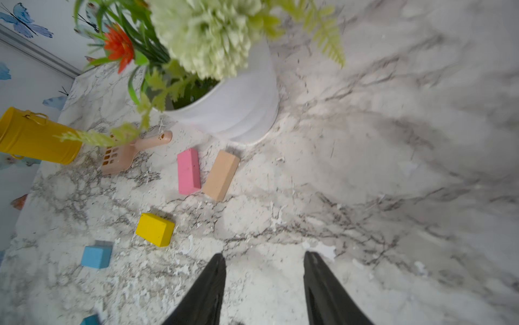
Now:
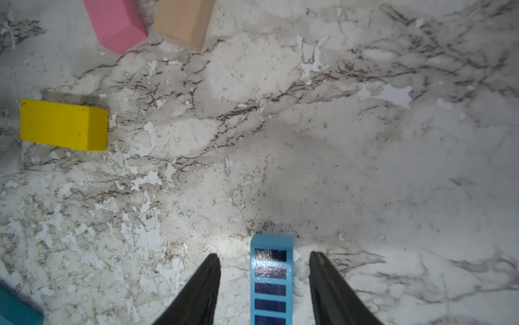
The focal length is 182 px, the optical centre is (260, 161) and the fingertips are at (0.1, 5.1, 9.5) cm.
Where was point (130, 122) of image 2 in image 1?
[183, 232]
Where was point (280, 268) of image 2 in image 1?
out of view
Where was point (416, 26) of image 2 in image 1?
[337, 208]
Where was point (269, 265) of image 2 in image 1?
out of view
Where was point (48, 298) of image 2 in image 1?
out of view
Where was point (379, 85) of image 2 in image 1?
[315, 241]
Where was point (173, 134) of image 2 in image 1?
[201, 244]
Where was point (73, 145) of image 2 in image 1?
[154, 242]
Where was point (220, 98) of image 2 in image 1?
[227, 229]
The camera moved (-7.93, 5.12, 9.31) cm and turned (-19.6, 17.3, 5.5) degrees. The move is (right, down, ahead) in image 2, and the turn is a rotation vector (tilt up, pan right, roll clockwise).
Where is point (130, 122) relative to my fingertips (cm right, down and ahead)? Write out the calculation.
Match in image 1: (183, 232)
Lens distortion: small, but non-square pixels can throw off triangulation
Estimated depth ≈ 14.3 cm
Right of the camera ≈ -10.2 cm
Down from the camera ≈ -2.9 cm
From the fingertips = (right, down, depth) − fingertips = (-10.2, -2.9, 14.3) − (0.1, 5.1, 9.5) = (-10.3, -8.0, 4.8) cm
Between the fingers? no
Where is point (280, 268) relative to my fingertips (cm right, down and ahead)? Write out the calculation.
Match in image 1: out of view, so can't triangulate
Estimated depth ≈ 11.4 cm
Right of the camera ≈ 1.2 cm
Down from the camera ≈ 6.2 cm
From the fingertips = (right, down, depth) − fingertips = (1.2, 6.2, 11.4) − (0.1, 5.1, 9.5) = (1.1, 1.1, 1.9) cm
Between the fingers? no
